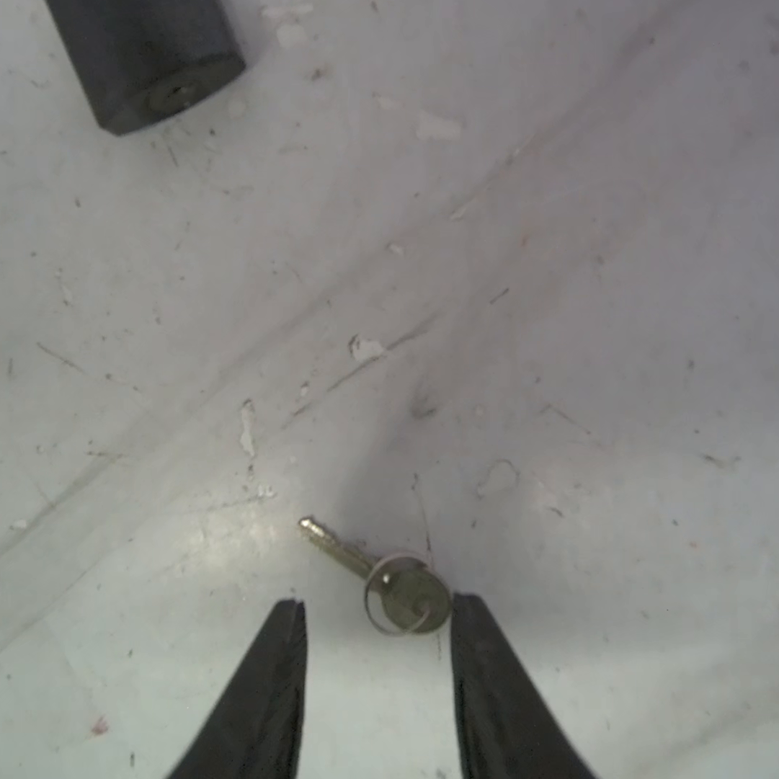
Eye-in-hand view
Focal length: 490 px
If the photo were a map with north at the top, would the key at (x=366, y=567) be north of the padlock at (x=140, y=29)?
Answer: no
If the arm adds an item to the left end of the row formed by the padlock at (x=140, y=29) and the key at (x=366, y=567), which one does it go next to, the padlock at (x=140, y=29) or the key at (x=366, y=567)?
Answer: the padlock
